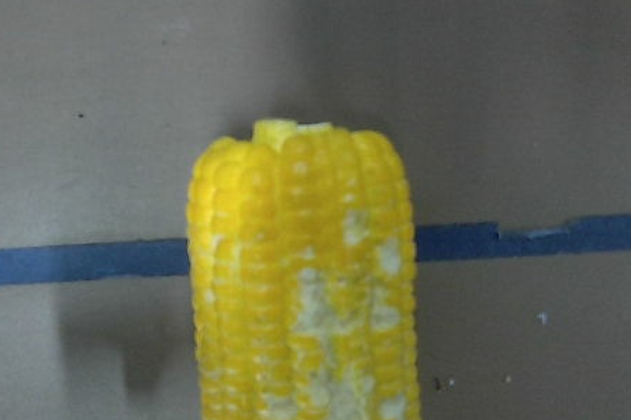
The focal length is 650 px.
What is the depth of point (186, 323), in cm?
17.9
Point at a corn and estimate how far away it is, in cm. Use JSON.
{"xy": [300, 212], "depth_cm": 13.1}
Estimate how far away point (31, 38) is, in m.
0.172
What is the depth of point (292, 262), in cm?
13.1
